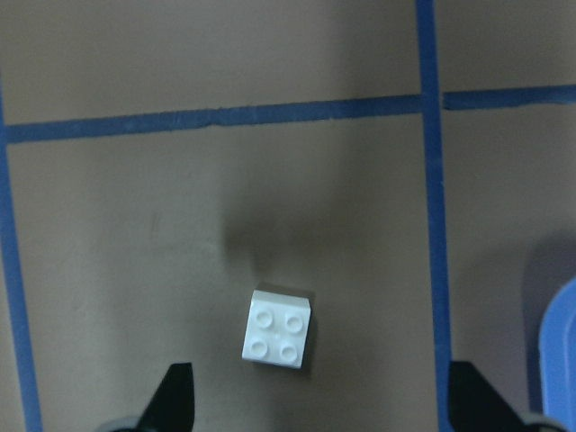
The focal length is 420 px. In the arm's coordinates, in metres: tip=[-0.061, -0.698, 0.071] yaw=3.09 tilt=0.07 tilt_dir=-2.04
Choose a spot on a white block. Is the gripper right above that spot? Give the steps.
White block: at (279, 317)
Spot straight below the gripper: (311, 321)
Error right in the image ≈ -0.017 m
Error up in the image ≈ 0.002 m
Image right, in the arm's axes = (cos(yaw), sin(yaw)) = (cos(3.09), sin(3.09)) = (-0.999, 0.052)
Image up, in the arm's axes = (-sin(yaw), cos(yaw)) = (-0.052, -0.999)
Move = error right * image right + error up * image up = -0.017 * (-0.999, 0.052) + 0.002 * (-0.052, -0.999) = (0.017, -0.003) m
Target = tip + move = (-0.061, -0.698) + (0.017, -0.003) = (-0.044, -0.701) m
Length of the move = sqrt(0.017^2 + (-0.003)^2) = 0.017 m
Lined up (within 0.02 m)? 0.017 < 0.02, so yes
